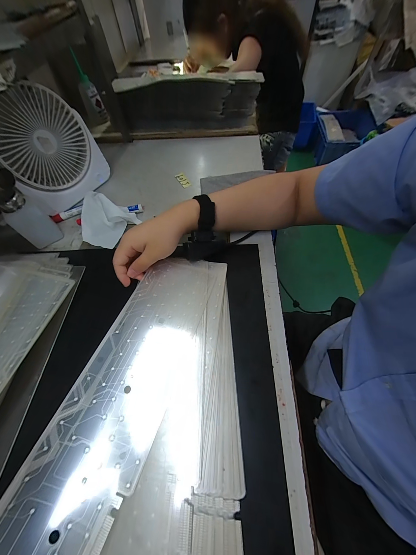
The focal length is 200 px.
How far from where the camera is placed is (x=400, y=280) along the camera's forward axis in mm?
218

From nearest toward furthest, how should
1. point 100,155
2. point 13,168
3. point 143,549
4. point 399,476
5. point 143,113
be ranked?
point 143,549
point 399,476
point 13,168
point 100,155
point 143,113

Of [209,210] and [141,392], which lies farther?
[209,210]

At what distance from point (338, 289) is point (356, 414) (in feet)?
3.975

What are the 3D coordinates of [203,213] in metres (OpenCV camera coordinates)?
(-0.006, -0.101, 0.311)

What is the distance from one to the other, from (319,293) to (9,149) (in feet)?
4.881

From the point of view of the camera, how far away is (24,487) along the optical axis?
7.48 inches

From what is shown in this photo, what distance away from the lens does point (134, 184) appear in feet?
1.611

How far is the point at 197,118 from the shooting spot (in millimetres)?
599

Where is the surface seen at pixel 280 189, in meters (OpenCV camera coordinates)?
(0.121, -0.146, 0.328)

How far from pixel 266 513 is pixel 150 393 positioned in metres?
0.165

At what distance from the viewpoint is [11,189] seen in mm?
342

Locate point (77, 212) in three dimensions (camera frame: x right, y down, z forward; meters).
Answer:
(-0.296, -0.147, 0.449)

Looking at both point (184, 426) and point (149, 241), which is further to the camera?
point (149, 241)

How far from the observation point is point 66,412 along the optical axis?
221mm

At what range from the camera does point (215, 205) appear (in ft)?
1.024

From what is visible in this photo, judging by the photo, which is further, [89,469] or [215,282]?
[215,282]

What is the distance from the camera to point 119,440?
0.221m

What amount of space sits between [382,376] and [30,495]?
0.430 meters

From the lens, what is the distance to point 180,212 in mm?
309

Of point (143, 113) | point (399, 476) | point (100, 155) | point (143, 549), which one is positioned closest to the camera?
point (143, 549)

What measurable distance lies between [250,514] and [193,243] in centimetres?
33.1
